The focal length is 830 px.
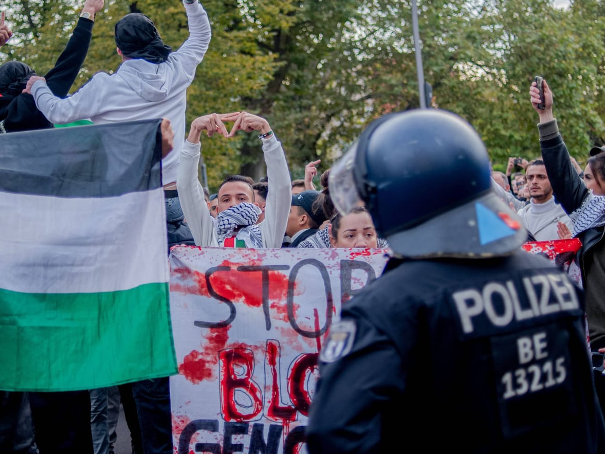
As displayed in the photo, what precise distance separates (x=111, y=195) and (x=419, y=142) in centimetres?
158

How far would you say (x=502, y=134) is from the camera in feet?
83.2

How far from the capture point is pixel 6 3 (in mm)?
19962

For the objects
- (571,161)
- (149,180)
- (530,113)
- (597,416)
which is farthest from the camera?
(530,113)

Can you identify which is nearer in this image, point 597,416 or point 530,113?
point 597,416

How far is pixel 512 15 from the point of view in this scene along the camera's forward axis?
25160 mm

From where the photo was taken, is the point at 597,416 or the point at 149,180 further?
the point at 149,180

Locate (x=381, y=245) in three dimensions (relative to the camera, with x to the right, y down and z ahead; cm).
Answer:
(45, 11, 477)

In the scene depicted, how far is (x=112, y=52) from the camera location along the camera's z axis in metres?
16.3

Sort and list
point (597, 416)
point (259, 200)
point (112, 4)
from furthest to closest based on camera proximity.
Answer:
point (112, 4), point (259, 200), point (597, 416)

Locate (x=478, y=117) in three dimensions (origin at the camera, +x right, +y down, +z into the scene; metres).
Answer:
(5.20, -3.22, 25.02)

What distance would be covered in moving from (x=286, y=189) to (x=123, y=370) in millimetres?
1584

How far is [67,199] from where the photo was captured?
3.05 meters

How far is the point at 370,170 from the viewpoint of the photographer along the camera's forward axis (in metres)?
1.92

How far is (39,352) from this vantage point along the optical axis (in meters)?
2.92

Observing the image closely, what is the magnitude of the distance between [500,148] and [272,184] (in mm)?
22617

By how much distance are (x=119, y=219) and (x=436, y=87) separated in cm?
2256

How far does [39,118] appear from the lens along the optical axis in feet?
14.5

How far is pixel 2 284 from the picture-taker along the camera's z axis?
9.64 feet

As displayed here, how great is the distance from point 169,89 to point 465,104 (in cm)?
2146

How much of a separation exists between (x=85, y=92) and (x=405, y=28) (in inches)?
835

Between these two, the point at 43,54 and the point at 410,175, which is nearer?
the point at 410,175

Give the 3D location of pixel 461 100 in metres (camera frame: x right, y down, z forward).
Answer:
(4.73, -3.77, 25.15)
